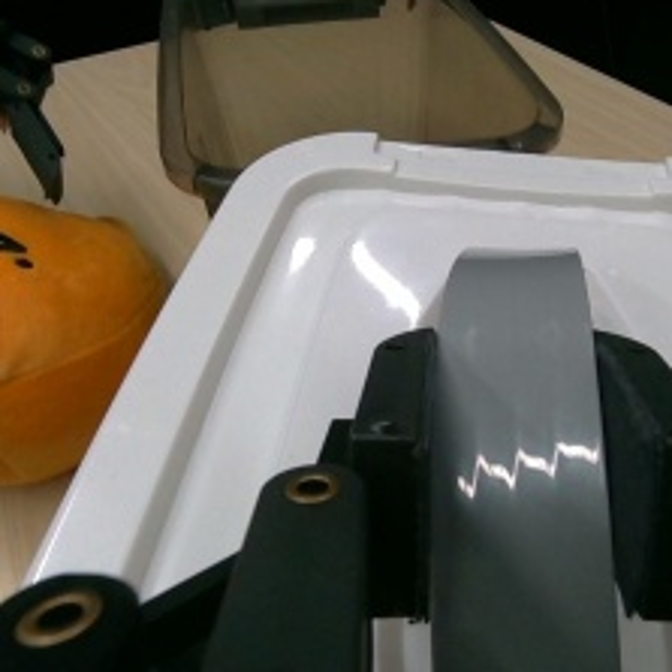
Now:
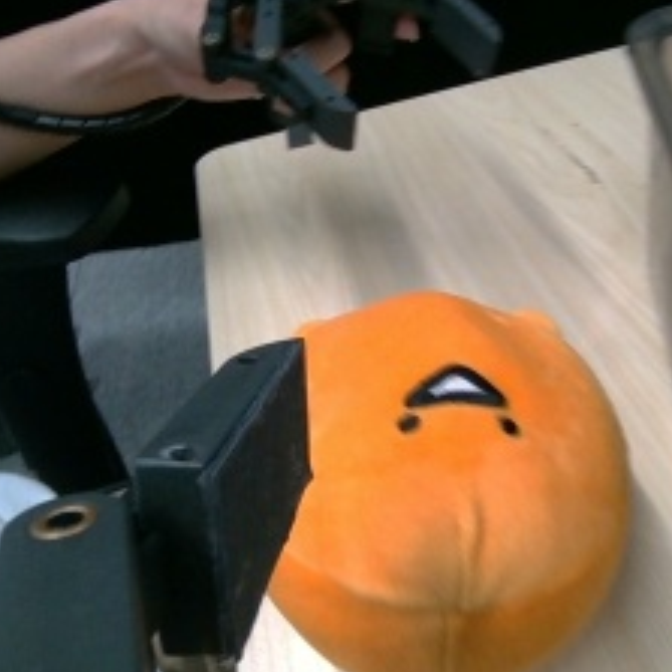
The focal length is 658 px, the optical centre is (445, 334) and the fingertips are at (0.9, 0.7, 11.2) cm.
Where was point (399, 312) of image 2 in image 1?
out of view
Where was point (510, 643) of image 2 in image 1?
[38, 403]
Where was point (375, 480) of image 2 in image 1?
out of view
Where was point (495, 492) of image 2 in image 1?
[6, 302]
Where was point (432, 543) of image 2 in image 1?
out of view
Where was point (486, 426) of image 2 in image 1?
[3, 263]
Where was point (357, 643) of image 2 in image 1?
out of view
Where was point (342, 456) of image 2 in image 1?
out of view
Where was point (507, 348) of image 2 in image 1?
[41, 221]
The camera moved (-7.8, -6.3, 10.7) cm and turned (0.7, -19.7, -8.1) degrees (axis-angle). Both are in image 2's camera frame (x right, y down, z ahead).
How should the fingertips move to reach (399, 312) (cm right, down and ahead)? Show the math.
Same point in image 1: out of view, so can't triangulate
Estimated depth ≈ 21.4 cm
Right of the camera = (x - centre x) * depth / focal length = (399 - 445) * 21.4 / 658 = -1.5 cm
Down from the camera = (y - centre y) * depth / focal length = (312 - 334) * 21.4 / 658 = -0.7 cm
Offset = (right, down, depth) - fingertips = (-1.5, -0.7, 21.4) - (0.9, 0.7, 11.2) = (-2.4, -1.4, 10.2) cm
Is that point where the fingertips would close? no
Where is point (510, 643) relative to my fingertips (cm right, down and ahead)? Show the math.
Same point in image 1: (38, 403)
Lens distortion: small
Without the rotation = (38, 403) rotated by (-0.7, 19.7, 8.1) degrees = (299, 366)
Parallax in y = 366 - 643 = -277 px
Pixels from centre = 366 - 334 = 32 px
Depth = (focal length * move down - pixels from centre * move ahead) / parallax = (658 * (-6.3) - 32 * 10.7) / (-277) = (-4145.4 - 342.4) / (-277) = -4487.8 / (-277) = 16.2 cm
Right of the camera = (x - centre x) * depth / focal length = (510 - 445) * 16.2 / 658 = 1.6 cm
Down from the camera = (y - centre y) * depth / focal length = (643 - 334) * 16.2 / 658 = 7.6 cm
Offset = (right, down, depth) - fingertips = (1.6, 7.6, 16.2) - (0.9, 0.7, 11.2) = (0.7, 6.9, 5.0) cm
Is that point where the fingertips would close? no
